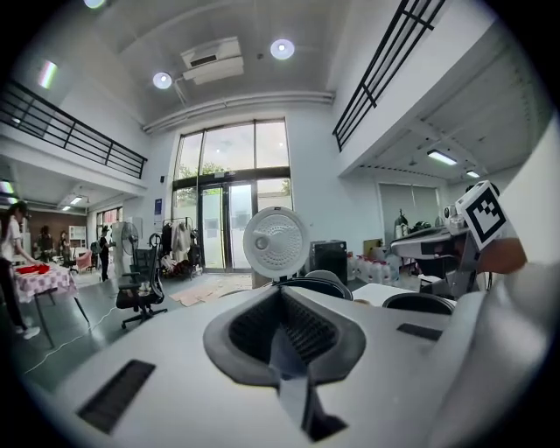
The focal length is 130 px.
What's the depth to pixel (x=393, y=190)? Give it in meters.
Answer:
3.22 m
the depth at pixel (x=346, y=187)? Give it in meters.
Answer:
3.38 m
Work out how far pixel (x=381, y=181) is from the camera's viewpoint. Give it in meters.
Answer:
3.29 m
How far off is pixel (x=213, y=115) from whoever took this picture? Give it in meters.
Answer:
3.56 m
